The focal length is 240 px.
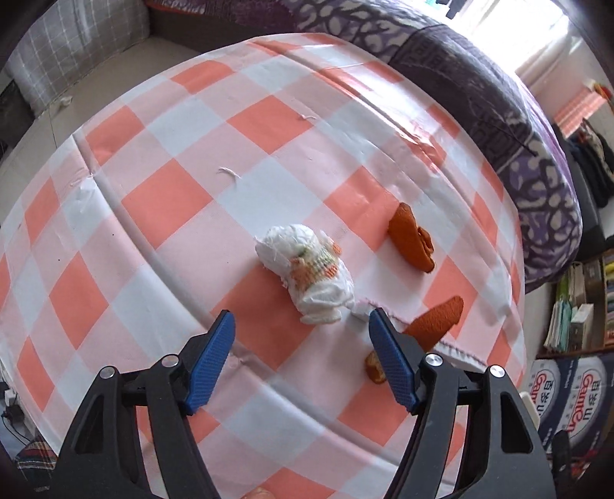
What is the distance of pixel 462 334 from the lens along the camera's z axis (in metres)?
0.17

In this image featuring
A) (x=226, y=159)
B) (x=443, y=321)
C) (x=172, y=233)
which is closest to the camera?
(x=443, y=321)

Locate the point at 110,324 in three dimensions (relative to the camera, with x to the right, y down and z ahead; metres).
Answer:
(-0.133, 0.049, 0.119)

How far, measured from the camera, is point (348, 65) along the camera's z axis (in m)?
0.23

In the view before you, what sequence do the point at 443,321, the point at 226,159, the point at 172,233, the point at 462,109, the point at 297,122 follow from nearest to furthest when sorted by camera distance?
the point at 443,321
the point at 172,233
the point at 226,159
the point at 297,122
the point at 462,109

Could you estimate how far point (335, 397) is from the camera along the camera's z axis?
0.458 feet

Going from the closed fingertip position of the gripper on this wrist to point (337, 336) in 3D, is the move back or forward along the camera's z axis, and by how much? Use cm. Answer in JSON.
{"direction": "forward", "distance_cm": 2.1}

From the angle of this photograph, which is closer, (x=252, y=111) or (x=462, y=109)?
(x=252, y=111)

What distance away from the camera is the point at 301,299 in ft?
0.42

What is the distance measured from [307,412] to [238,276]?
104 mm

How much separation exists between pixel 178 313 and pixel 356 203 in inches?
5.98

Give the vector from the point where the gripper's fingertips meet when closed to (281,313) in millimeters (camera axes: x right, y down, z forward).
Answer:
(-13, 3, 17)

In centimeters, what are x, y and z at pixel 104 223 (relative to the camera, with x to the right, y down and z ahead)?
(-15.2, -2.4, 13.3)

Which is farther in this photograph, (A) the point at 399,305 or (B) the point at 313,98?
(B) the point at 313,98

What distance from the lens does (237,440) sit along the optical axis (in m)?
0.12

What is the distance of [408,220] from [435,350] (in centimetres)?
9.7

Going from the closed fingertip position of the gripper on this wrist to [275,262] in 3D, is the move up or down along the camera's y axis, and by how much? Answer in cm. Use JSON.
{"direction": "up", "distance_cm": 3.0}

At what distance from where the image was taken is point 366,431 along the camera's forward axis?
0.444 ft

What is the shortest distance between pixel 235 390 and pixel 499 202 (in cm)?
37.1

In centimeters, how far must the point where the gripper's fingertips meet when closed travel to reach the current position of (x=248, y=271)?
4.6

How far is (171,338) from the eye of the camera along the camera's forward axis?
0.419ft

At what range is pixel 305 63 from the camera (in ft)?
0.69

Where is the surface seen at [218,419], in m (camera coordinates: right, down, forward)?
(-0.055, 0.108, 0.120)

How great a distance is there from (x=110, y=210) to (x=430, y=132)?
33.1cm

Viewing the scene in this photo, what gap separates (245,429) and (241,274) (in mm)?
106

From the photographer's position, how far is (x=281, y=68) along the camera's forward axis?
0.661 ft
